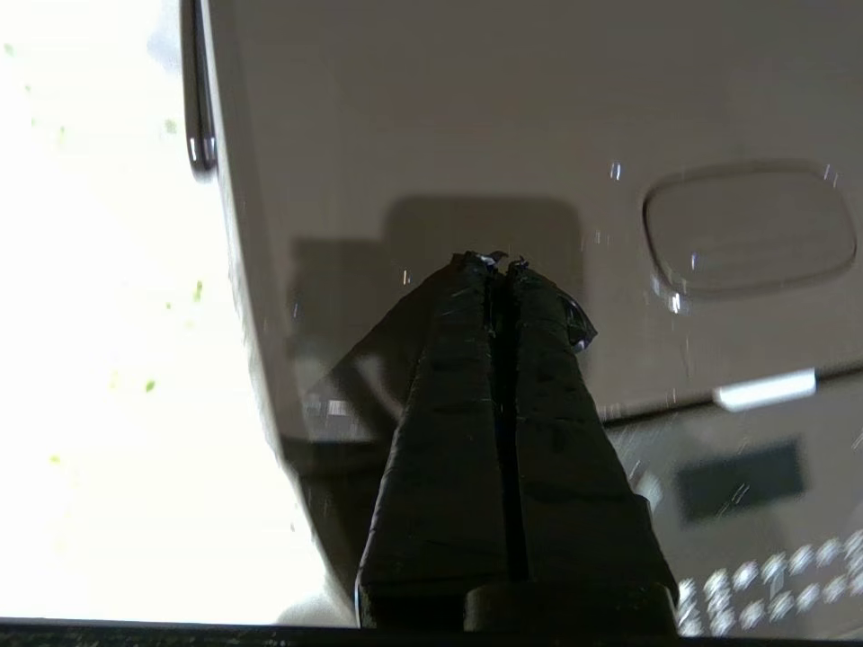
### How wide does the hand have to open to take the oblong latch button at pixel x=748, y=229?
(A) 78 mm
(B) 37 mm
(B)

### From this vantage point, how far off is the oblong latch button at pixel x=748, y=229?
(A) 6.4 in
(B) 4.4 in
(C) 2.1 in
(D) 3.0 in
(A)

